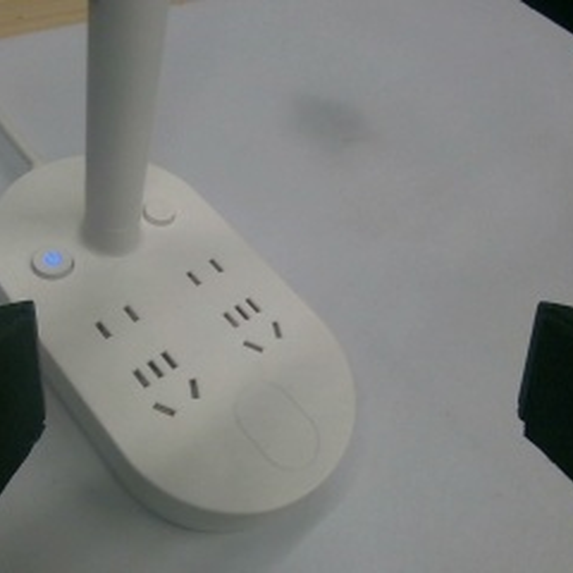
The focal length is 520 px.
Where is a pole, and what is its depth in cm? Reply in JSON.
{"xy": [118, 118], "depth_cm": 16.1}
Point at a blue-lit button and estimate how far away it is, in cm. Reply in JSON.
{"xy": [48, 261], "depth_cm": 20.2}
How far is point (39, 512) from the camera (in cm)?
18.3
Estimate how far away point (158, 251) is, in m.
0.219
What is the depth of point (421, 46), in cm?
44.9
